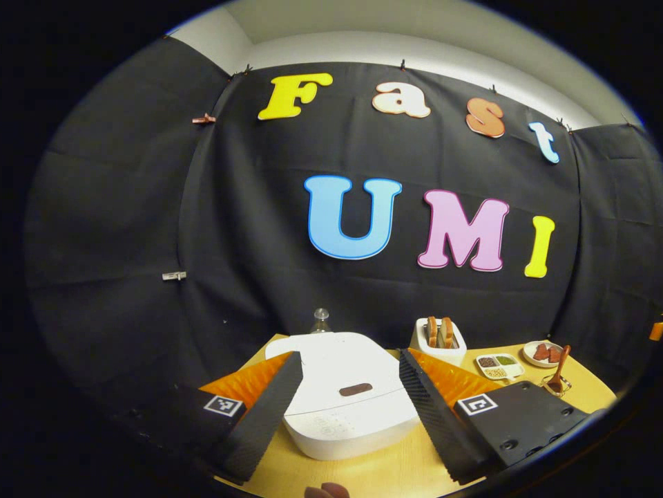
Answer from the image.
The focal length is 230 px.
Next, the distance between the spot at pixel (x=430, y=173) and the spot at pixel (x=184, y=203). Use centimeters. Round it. Approximately 93 cm.
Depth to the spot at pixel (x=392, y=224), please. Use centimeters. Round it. Approximately 71 cm.
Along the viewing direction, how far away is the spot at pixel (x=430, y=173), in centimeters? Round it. Approximately 68 cm.
